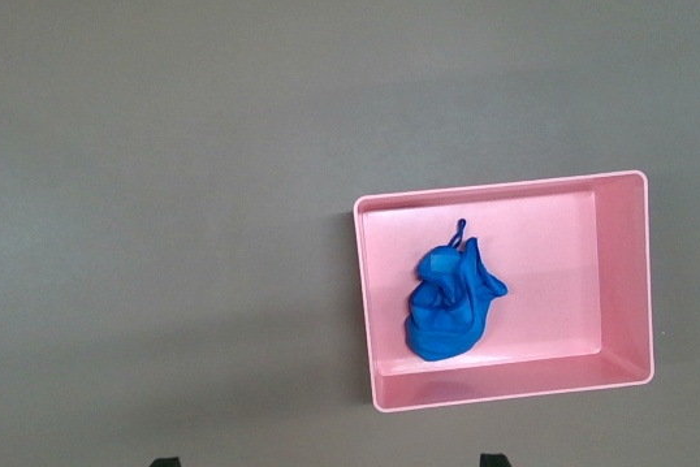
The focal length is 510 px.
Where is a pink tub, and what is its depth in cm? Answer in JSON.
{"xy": [565, 240], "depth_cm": 64.1}
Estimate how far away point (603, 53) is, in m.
0.612
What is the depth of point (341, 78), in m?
0.611
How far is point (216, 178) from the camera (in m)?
0.623
